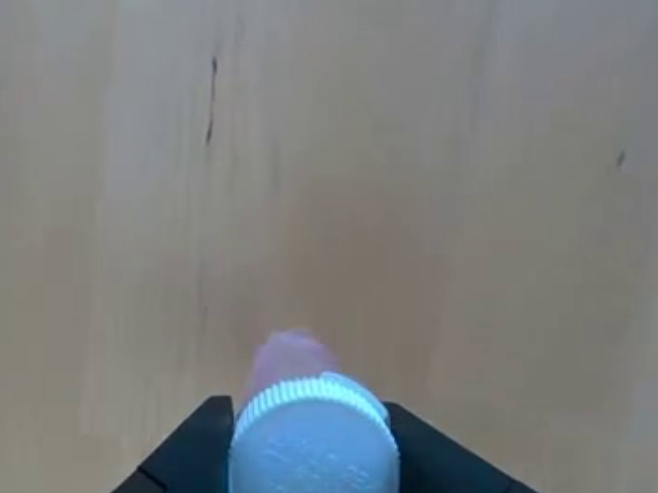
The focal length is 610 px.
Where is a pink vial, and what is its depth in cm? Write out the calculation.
Location: (305, 460)
Edges: (230, 449), (397, 449)
Apparent size = 397 − 230 = 167 px
Actual size ≈ 2.3 cm
Depth = focal length × actual size ÷ apparent size = 610 × 2.3 ÷ 167 = 8.4 cm
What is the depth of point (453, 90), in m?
0.147
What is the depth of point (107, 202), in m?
0.158
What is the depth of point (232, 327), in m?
0.161
